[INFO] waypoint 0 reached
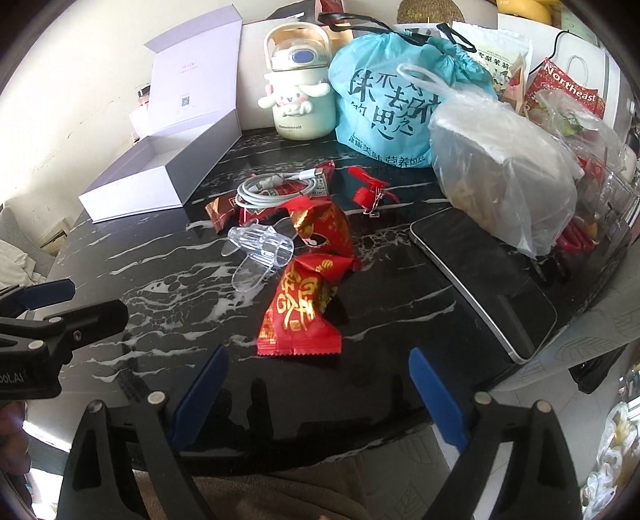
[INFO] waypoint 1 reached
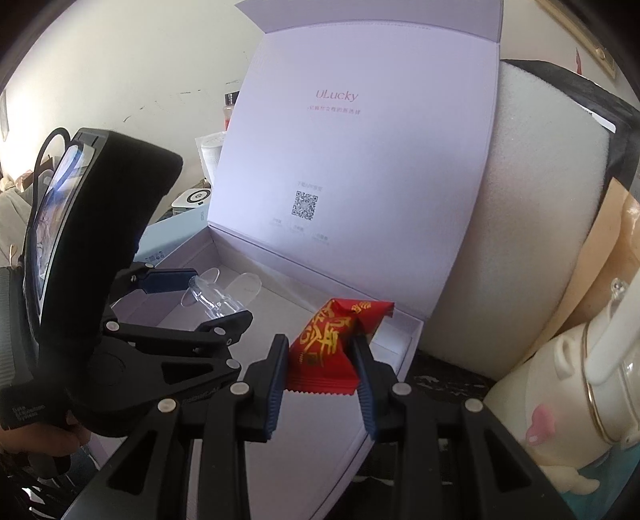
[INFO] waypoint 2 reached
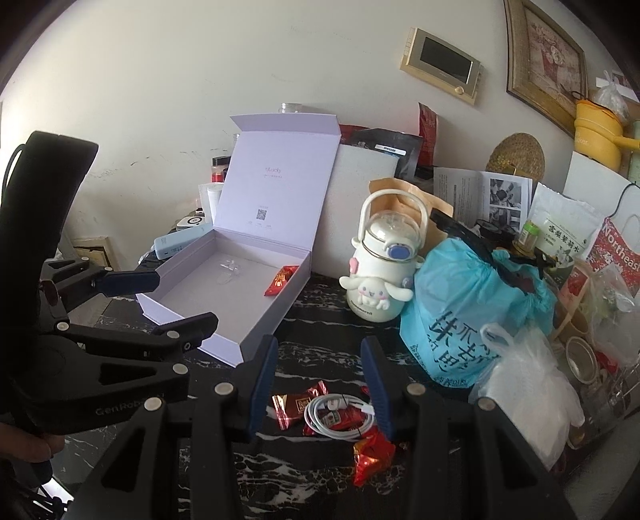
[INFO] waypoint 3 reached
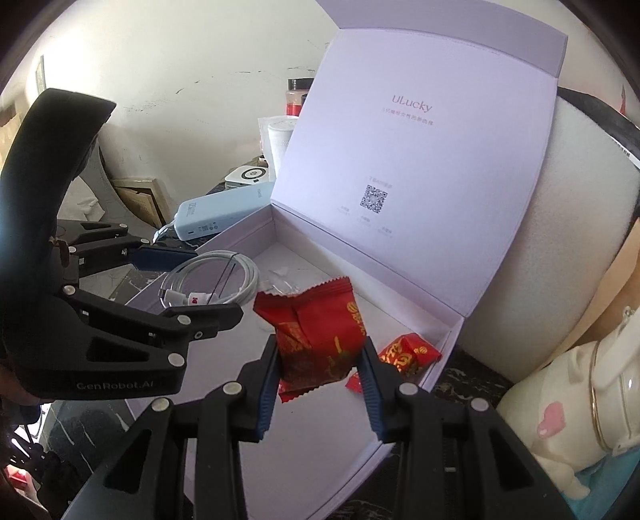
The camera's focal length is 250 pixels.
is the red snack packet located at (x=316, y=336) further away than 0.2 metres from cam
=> no
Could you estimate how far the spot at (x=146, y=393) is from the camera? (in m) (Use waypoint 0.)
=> It's roughly 0.127 metres from the lens.
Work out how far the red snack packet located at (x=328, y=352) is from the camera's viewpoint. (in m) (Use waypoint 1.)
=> The camera is 0.103 metres from the red snack packet located at (x=328, y=352).
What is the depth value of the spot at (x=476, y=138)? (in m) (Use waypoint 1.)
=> Roughly 0.111 metres from the viewpoint.
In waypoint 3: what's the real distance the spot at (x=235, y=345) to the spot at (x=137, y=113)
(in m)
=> They're about 0.773 metres apart.
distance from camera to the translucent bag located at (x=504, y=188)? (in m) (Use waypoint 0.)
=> Its depth is about 0.141 metres.
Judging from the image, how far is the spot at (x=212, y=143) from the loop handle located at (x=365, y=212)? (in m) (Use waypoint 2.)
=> Just about 0.527 metres.
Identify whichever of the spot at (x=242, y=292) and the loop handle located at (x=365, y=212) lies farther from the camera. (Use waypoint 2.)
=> The spot at (x=242, y=292), by depth.
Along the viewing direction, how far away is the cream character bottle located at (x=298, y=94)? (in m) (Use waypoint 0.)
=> Its depth is about 0.255 metres.
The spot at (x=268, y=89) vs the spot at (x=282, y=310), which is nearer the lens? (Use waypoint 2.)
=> The spot at (x=282, y=310) is closer to the camera.
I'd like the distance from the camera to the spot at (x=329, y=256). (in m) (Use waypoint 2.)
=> Close to 0.443 metres.
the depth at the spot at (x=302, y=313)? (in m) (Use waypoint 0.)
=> 0.130 metres, roughly.
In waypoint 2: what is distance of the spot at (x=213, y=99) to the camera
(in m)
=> Approximately 0.496 metres.
